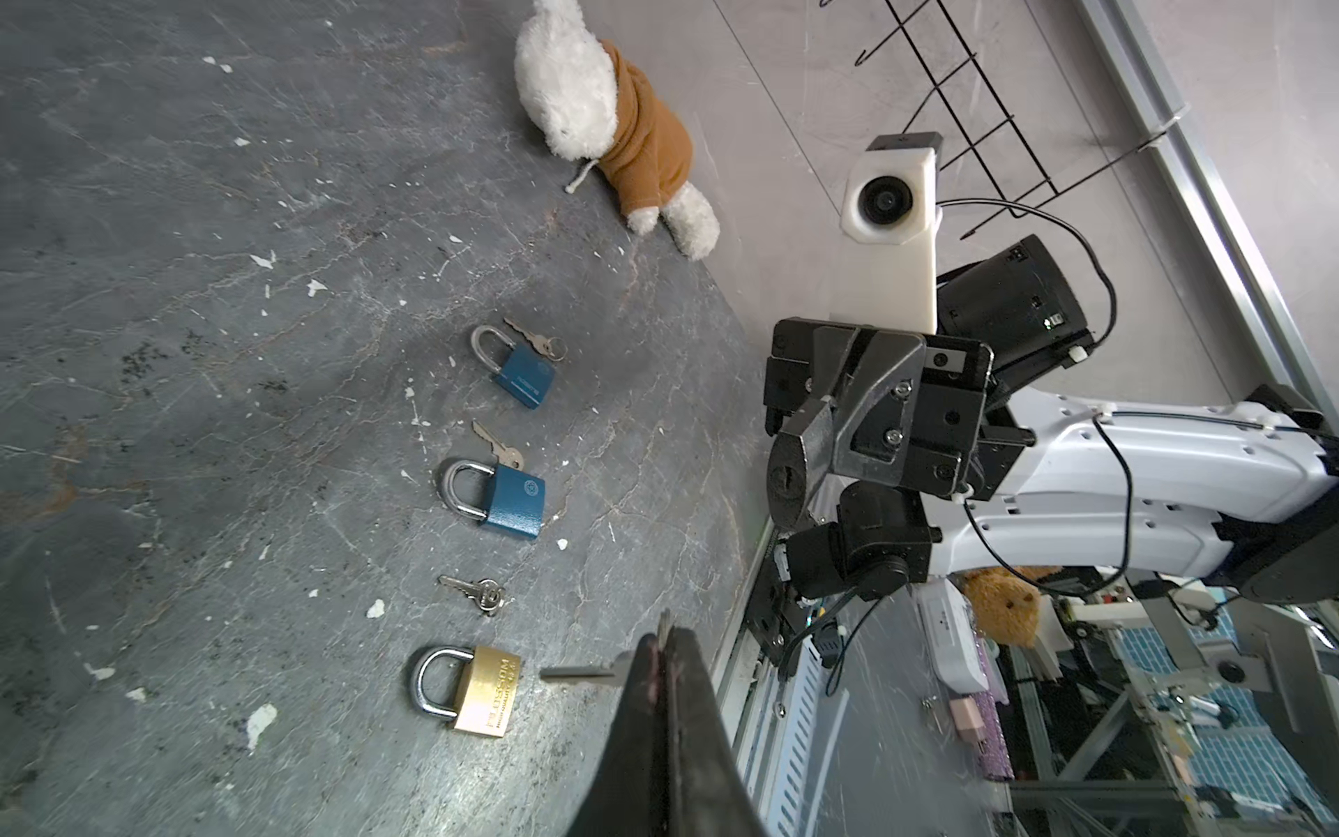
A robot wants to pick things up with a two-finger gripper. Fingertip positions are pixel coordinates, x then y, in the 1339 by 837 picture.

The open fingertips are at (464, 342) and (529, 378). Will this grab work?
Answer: No

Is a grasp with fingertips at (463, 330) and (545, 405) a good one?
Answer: Yes

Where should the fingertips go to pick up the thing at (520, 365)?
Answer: [[476, 317], [543, 418]]

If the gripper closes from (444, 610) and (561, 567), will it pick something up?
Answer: No

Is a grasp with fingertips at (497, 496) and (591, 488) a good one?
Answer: No

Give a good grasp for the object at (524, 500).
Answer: [[480, 550], [497, 455]]

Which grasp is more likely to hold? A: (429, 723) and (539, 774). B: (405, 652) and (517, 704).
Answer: B

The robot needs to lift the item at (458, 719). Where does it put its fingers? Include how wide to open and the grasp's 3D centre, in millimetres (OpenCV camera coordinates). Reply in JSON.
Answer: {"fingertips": [[441, 781], [498, 614]], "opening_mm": 70, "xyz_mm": [-99, 138, 236]}

